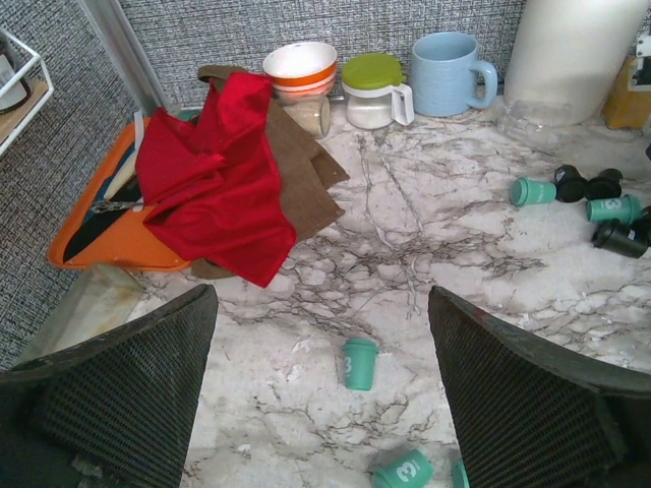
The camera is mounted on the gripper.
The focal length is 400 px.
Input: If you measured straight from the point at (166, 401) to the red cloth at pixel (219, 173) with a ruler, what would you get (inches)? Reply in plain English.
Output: Between the point at (166, 401) and the red cloth at pixel (219, 173), the distance is 17.2 in.
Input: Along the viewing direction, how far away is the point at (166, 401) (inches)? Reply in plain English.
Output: From the lens, the point at (166, 401) is about 4.1 in away.
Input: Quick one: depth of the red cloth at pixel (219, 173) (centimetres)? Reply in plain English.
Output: Looking through the camera, the red cloth at pixel (219, 173) is about 50.9 cm away.
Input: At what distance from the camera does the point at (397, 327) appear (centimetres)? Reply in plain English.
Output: From the lens, the point at (397, 327) is about 41.0 cm away.
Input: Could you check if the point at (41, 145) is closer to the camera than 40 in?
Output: Yes
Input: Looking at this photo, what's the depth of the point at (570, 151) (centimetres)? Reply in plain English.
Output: The point at (570, 151) sits 52.6 cm from the camera.
